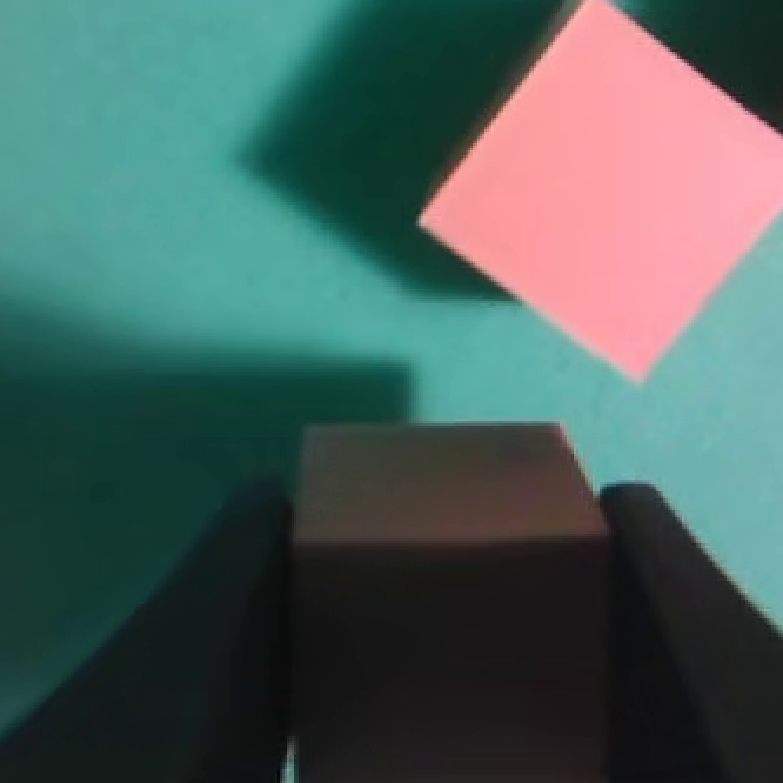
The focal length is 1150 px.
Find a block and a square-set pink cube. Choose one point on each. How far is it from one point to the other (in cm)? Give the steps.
Block: pixel (450, 593), depth ~ 10.3 cm
Square-set pink cube: pixel (617, 184), depth ~ 12.3 cm
Difference across the image ~ 4.1 cm
Depth difference = 12.3 - 10.3 = 2.0 cm
Distance = sqrt(difference across the image**2 + depth difference**2) = sqrt(4.1**2 + 2.0**2) = 4.6 cm
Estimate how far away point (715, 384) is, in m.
0.157
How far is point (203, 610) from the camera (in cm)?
9.0
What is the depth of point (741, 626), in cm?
8.9
